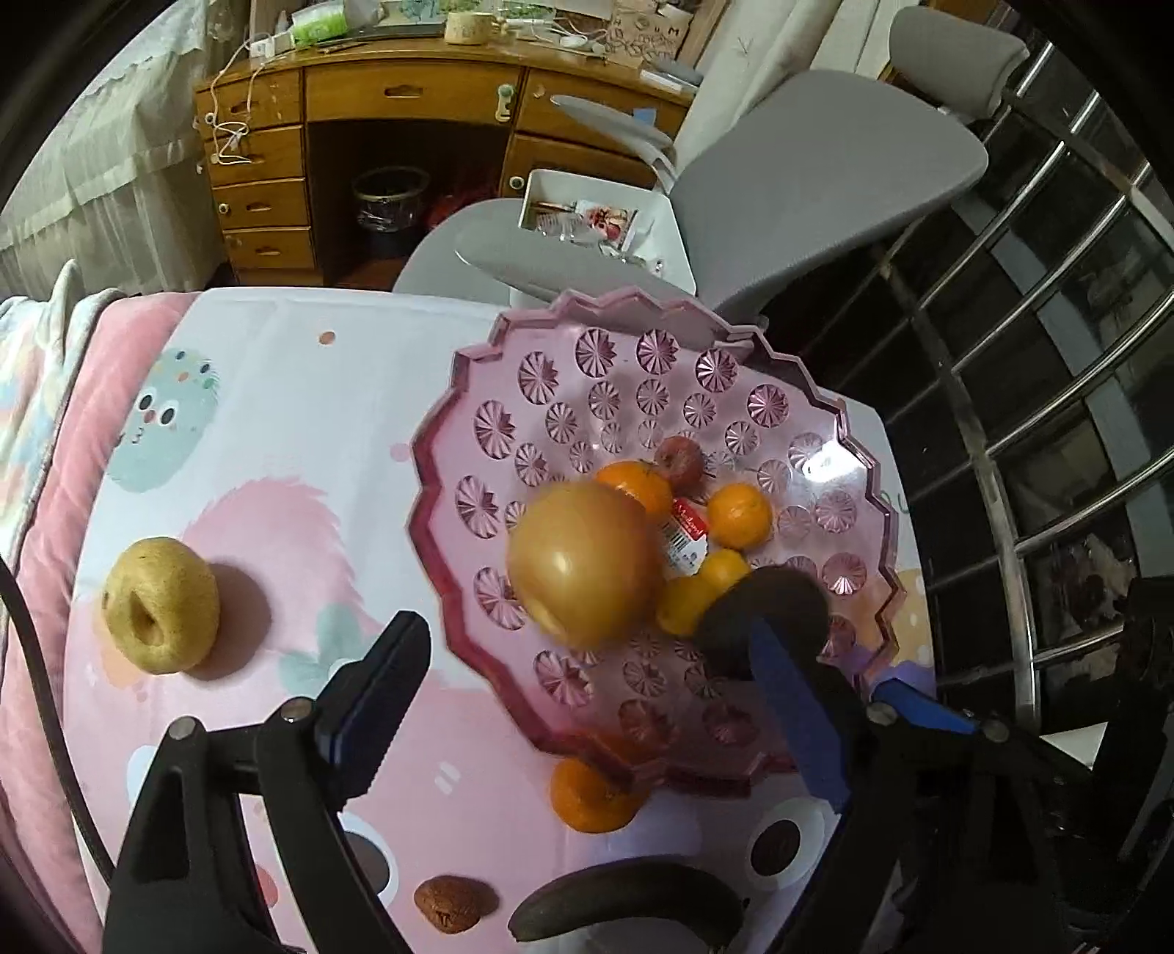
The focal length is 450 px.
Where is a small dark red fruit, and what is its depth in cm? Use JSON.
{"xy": [679, 461], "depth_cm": 26.1}
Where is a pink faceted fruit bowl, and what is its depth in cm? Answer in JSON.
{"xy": [500, 382], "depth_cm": 21.6}
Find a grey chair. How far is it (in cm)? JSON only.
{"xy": [808, 169], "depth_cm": 37.2}
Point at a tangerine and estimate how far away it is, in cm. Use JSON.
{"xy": [591, 797], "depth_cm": 16.8}
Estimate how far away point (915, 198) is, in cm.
24.1
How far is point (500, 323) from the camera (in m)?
0.213
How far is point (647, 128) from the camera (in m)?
0.600
